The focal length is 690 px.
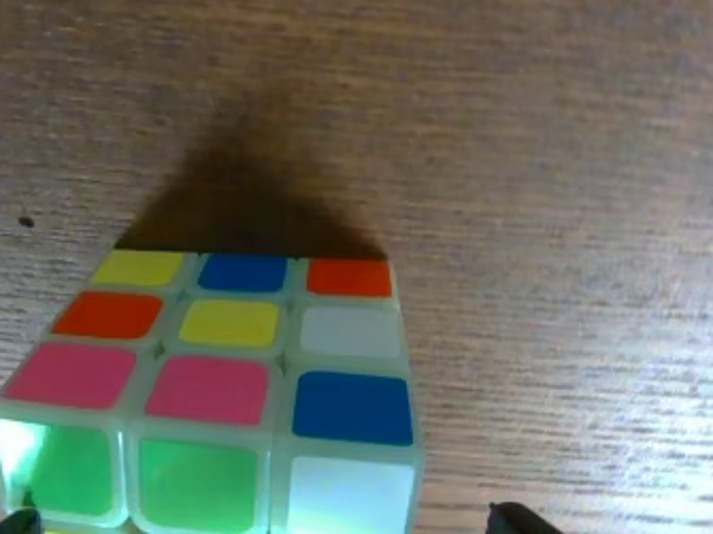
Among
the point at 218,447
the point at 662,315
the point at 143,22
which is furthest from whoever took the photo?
the point at 662,315

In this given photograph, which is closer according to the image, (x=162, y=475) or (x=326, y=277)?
(x=162, y=475)

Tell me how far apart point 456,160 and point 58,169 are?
0.243ft

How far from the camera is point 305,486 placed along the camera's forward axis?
86 millimetres

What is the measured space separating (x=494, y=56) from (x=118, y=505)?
0.092m

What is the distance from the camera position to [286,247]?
5.26 inches

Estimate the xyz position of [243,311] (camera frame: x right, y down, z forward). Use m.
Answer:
(-0.019, 0.007, 0.114)

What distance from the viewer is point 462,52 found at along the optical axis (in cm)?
12.0

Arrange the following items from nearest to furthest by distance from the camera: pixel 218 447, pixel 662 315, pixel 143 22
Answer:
pixel 218 447 < pixel 143 22 < pixel 662 315

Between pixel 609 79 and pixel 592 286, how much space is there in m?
0.038

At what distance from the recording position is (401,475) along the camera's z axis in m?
0.085

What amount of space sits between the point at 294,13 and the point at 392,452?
7.3cm

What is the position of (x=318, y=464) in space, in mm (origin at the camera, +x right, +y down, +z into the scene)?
(-5, 25, 85)

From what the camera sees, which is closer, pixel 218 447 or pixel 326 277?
pixel 218 447

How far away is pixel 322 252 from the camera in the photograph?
134mm

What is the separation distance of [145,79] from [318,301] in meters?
0.050

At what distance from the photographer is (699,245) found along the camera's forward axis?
134mm

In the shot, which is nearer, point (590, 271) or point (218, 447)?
point (218, 447)

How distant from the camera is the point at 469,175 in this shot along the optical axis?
0.421 ft

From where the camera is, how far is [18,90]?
12.0 centimetres

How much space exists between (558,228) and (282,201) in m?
0.051

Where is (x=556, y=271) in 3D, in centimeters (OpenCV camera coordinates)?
(3.7, 0.1, 13.6)

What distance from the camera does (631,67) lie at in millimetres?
121
